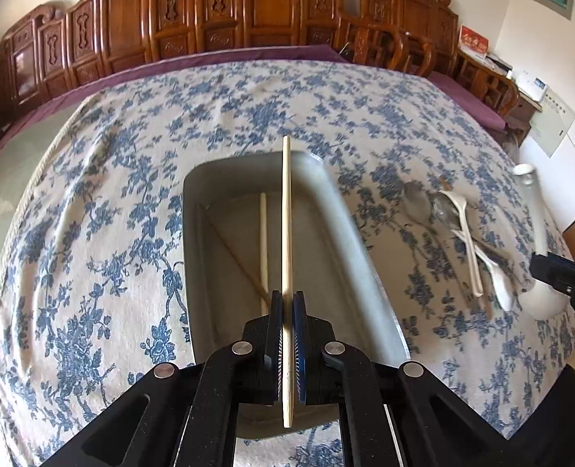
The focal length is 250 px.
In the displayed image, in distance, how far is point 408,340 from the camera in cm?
18.3

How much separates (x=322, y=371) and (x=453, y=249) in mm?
245

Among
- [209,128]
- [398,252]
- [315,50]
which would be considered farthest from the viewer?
[315,50]

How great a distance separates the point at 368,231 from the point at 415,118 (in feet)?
1.05

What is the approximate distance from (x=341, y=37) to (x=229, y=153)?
1.10m

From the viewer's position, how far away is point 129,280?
0.634 feet

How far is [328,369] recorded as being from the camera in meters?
0.07

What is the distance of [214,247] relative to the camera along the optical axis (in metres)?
0.22

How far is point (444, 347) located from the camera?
179 mm

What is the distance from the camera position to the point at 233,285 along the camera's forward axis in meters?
0.20

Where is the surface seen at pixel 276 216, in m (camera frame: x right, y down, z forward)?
(-0.010, -0.017, 0.241)

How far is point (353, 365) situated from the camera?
7.0 centimetres

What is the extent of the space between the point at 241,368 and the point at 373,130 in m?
0.38

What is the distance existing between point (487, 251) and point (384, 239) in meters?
0.15

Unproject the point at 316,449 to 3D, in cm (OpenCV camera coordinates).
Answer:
(2.1, 15.7, 13.2)

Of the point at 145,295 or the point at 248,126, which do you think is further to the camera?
the point at 248,126

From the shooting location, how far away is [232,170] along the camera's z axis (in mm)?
221

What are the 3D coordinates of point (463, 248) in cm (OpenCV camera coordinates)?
(20.6, 1.7, 24.2)

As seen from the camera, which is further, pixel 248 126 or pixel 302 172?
pixel 248 126

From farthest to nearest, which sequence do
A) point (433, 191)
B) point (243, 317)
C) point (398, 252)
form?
point (433, 191), point (398, 252), point (243, 317)

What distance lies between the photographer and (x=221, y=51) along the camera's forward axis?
86.5 cm

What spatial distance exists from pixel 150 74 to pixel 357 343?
109.8cm

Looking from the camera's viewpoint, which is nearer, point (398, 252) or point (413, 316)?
point (413, 316)
